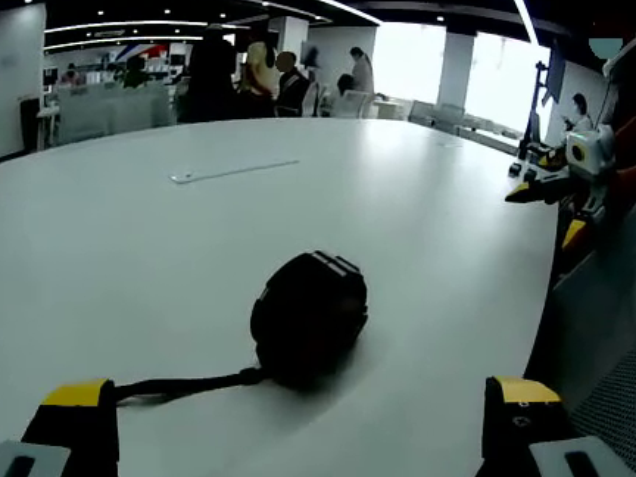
What distance is there between point (220,349) and point (143,281)? Give it in inches. 4.9
Point (143,281) or point (240,221), which one's closer? point (143,281)
Camera-wise, point (367,15) or point (480,27), which is closer? point (480,27)
i need the depth for point (150,114)
Give it in inches. 41.4
Camera distance of point (371,8)? Give it in inches. 192.2
Work out how far point (371,8) is from point (367,15). Give it in inches. 10.6
Estimate the camera's range to point (220,349). Give it in inches. 9.0
how far apart point (240,221) and point (150,114)
Give it in inches. 38.1
